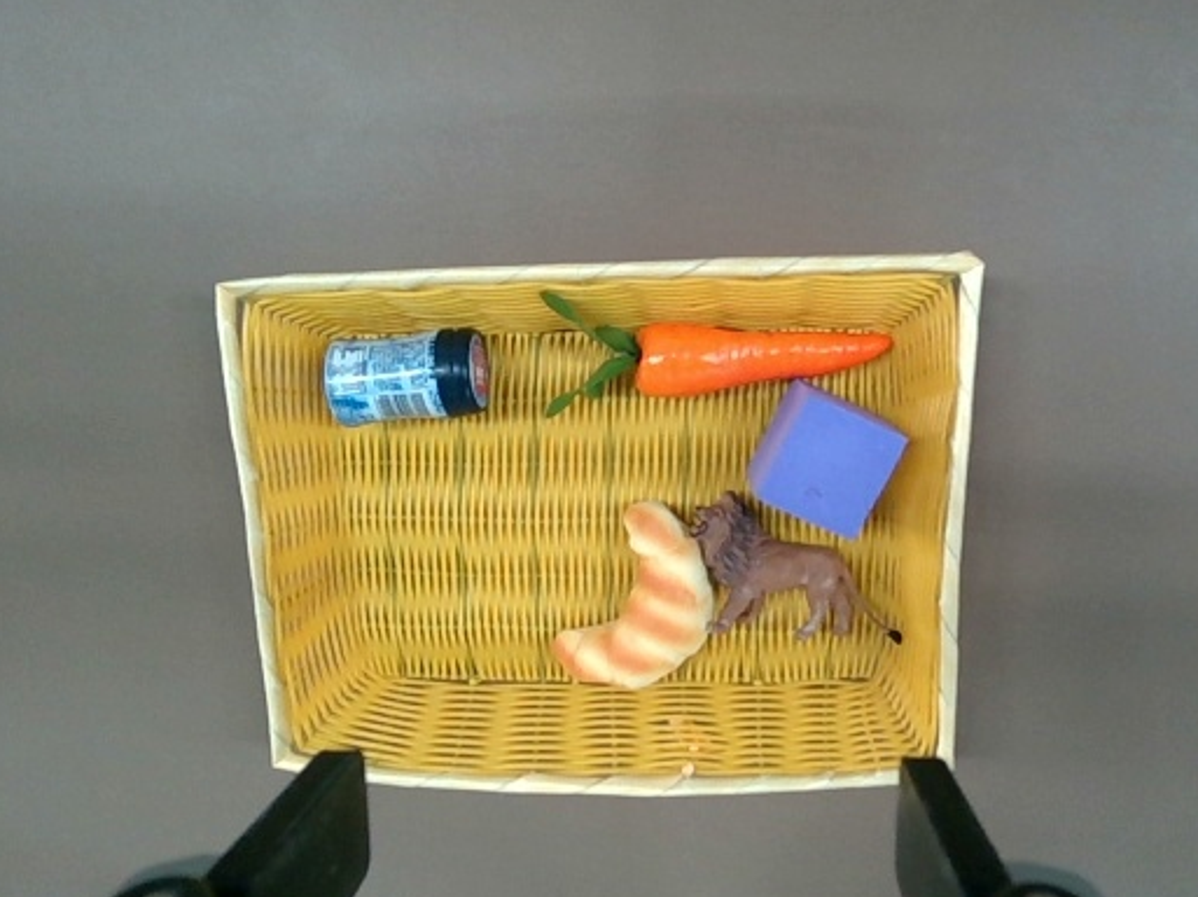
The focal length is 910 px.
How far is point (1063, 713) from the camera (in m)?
0.556
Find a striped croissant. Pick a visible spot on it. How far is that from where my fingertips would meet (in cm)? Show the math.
Where the fingertips would meet: pixel (642, 776), depth: about 16.4 cm
Striped croissant: pixel (631, 652), depth: about 51.9 cm
Forward = object depth - fingertip depth = 51.9 - 16.4 = 35.5 cm
Right of the fingertips: about -2.9 cm
Down from the fingertips: about 5.8 cm
Distance = sqrt(forward^2 + right^2 + down^2) = sqrt(35.5^2 + (-2.9)^2 + 5.8^2) = 36.1 cm
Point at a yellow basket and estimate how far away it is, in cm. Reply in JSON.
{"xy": [423, 550], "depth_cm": 54.8}
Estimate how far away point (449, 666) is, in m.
0.564
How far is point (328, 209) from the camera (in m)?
0.516
